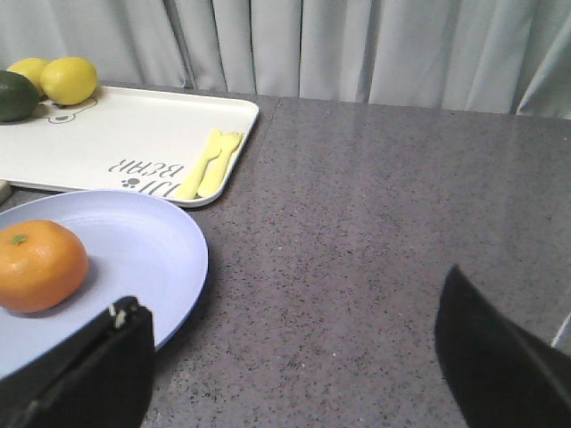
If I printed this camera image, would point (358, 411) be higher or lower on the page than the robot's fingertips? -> Lower.
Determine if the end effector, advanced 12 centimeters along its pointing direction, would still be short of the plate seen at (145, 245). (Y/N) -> Y.
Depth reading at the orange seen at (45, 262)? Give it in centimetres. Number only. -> 33.3
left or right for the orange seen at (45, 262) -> left
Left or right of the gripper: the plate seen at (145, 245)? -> left
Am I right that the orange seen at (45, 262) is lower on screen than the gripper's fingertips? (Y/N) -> N.
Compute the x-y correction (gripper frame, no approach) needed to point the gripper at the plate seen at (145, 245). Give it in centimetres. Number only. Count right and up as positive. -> -13.5, -11.3
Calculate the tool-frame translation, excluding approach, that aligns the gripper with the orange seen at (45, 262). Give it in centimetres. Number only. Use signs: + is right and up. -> -18.3, -8.7
